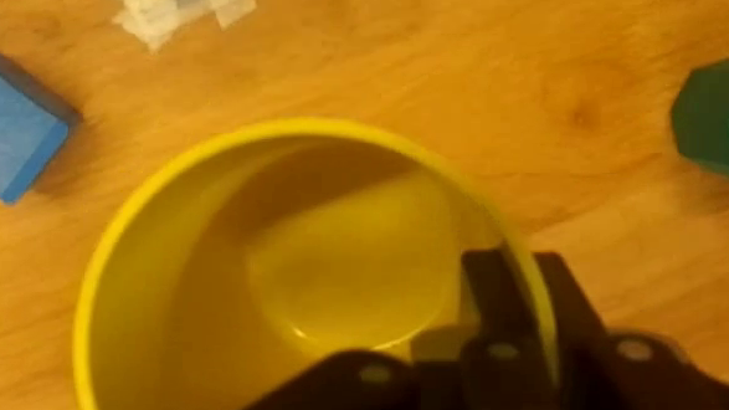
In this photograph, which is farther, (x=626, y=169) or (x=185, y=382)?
(x=626, y=169)

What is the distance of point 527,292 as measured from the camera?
148 millimetres

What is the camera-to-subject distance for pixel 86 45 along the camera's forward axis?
27.3 centimetres

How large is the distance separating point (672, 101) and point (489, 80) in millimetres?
64

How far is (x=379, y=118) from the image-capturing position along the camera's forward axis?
293 mm

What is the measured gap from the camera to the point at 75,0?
270mm

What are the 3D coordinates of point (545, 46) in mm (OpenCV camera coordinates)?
(59, -52, 298)

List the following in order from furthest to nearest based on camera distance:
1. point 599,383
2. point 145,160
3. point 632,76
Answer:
point 632,76, point 145,160, point 599,383

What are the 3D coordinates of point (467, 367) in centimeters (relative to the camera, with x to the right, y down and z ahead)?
(1.4, 2.2, 12.4)

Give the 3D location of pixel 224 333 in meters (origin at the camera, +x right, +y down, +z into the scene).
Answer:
(-0.032, 0.029, 0.205)

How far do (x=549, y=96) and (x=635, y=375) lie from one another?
0.626ft

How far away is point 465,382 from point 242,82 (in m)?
0.18

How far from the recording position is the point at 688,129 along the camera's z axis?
300 mm

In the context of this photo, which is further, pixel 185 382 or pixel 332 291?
pixel 332 291

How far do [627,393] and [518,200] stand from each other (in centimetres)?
19.2

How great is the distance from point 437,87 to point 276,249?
104 mm

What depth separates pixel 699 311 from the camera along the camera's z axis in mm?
327

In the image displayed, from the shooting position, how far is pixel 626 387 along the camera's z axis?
11.9cm

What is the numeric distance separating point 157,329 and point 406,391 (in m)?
0.08

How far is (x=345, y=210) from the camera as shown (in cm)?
21.0

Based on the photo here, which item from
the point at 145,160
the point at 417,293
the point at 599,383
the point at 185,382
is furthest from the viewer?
the point at 145,160

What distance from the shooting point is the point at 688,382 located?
12.1 centimetres
